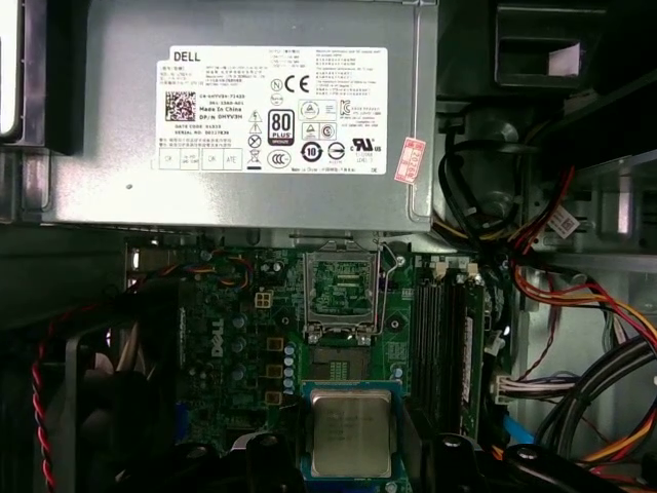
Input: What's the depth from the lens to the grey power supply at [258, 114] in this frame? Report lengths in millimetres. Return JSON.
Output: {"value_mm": 136}
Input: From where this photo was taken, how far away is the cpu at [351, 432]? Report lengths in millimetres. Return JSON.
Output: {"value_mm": 150}
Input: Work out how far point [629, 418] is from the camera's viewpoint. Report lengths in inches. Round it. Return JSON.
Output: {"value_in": 11}
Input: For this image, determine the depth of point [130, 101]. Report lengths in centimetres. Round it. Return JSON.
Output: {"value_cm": 14}
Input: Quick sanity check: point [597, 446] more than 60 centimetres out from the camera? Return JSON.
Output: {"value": false}
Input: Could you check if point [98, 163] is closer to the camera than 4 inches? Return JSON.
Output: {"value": false}
